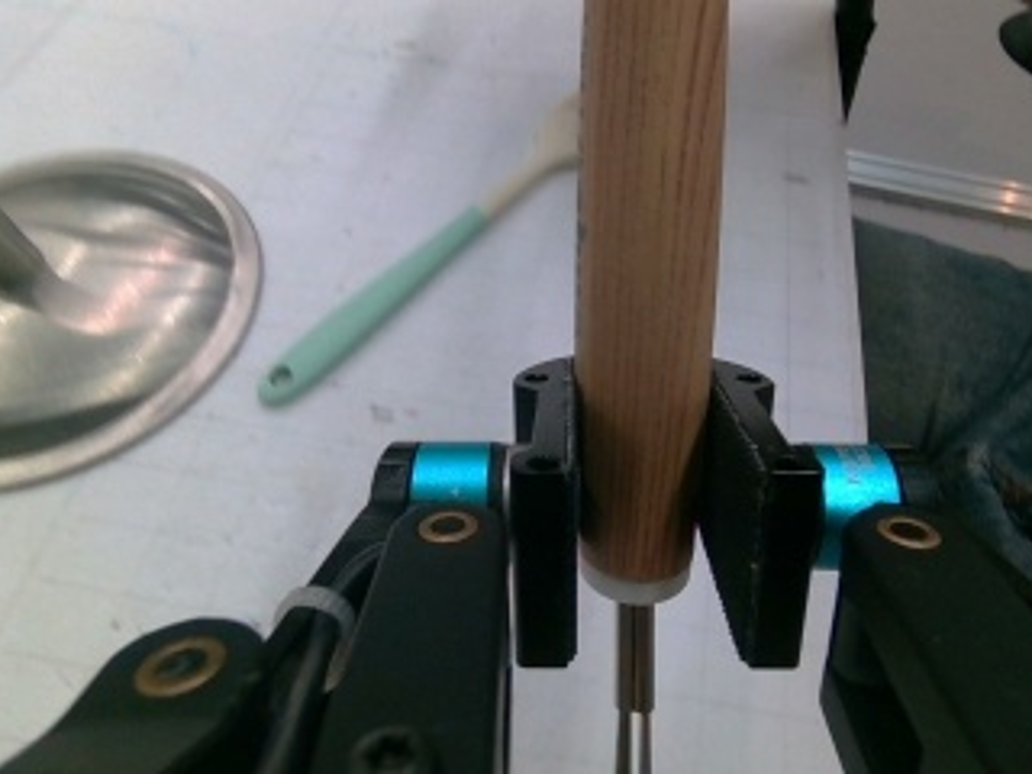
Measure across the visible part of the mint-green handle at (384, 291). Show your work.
Physical size ~ 11.0 cm
Edges: (263, 402), (478, 207)
Apparent size = sqrt((478 - 263)**2 + (402 - 207)**2) = 290 px
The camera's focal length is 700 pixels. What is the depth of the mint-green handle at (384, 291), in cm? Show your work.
Distance from the camera = focal length * physical size / apparent size = 700 * 11.0 / 290 = 26.6 cm
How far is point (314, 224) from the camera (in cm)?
27.7
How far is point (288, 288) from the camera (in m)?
0.260
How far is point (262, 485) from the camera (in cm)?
22.1
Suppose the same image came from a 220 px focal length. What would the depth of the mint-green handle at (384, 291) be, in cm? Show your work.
Distance from the camera = focal length * physical size / apparent size = 220 * 11.0 / 290 = 8.3 cm
